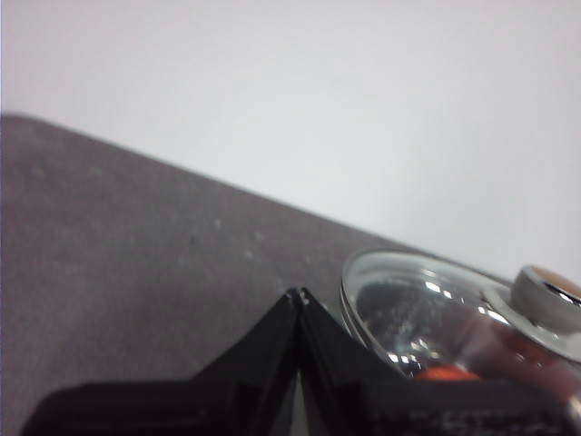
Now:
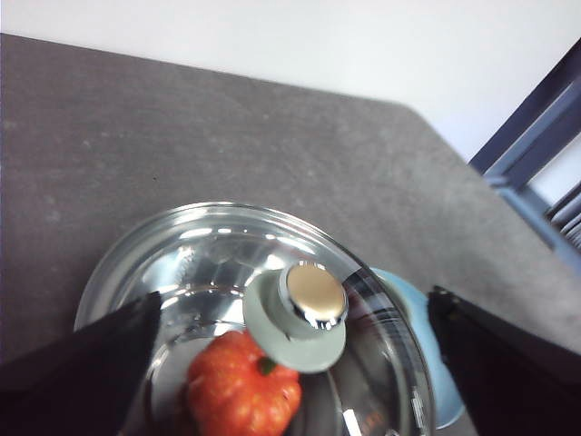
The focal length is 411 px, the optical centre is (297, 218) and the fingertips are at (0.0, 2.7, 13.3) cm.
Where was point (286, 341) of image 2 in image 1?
[533, 326]
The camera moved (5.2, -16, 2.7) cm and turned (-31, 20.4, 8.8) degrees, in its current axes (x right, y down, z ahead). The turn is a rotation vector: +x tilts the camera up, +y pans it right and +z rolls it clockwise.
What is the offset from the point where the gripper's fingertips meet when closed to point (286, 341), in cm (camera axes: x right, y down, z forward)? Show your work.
In image 1: (533, 326)
Lens distortion: small
With the camera's turn undone = (533, 326) rotated by (31, -20.4, -8.8) degrees = (362, 73)
Disparity in y = 73 - 341 = -268 px
Pixels from centre = 73 - 218 = -145 px
Depth = (focal length * move down - pixels from centre * move ahead) / disparity = (411 * (-16) - (-145) * 2.7) / (-268) = (-6576 - (-391.5)) / (-268) = -6184.5 / (-268) = 23.1 cm
Right of the camera = (x - centre x) * depth / focal length = (286 - 297) * 23.1 / 411 = -0.6 cm
Down from the camera = (y - centre y) * depth / focal length = (341 - 218) * 23.1 / 411 = 6.9 cm
From the fingertips = (right, down, depth) - fingertips = (-0.6, 6.9, 23.1) - (0.0, 2.7, 13.3) = (-0.6, 4.2, 9.8) cm
Between the fingers? no
